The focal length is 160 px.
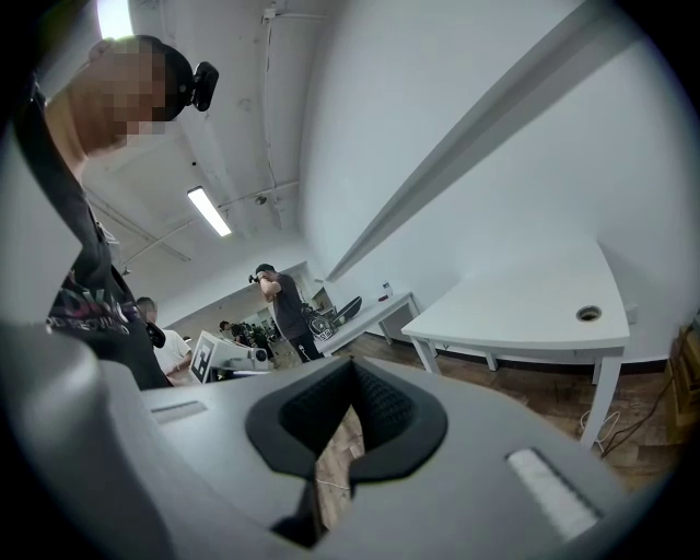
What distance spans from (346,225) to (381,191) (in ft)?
2.417

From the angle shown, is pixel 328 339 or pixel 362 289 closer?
pixel 328 339

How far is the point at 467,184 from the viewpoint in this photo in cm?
70.7

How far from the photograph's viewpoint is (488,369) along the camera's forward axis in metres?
0.934

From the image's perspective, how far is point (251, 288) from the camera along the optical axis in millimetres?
3409

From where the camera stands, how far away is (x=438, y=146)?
2.032 feet

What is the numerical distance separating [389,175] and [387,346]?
214.8cm

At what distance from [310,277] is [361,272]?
2169 mm

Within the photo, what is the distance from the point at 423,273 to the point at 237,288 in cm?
367.0

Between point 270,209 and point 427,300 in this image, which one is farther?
point 270,209

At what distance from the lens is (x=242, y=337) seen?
3.177 meters

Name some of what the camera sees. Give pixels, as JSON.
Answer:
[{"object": "white table", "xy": [526, 311]}]

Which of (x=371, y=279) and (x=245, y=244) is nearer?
(x=371, y=279)

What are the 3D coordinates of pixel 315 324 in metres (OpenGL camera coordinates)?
(-0.360, -0.458, -1.497)

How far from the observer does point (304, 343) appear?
1.529m

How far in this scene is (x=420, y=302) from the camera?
1.448m

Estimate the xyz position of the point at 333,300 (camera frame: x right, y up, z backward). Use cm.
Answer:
(-49.5, -58.7, -389.7)

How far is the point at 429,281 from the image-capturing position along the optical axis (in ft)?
4.144
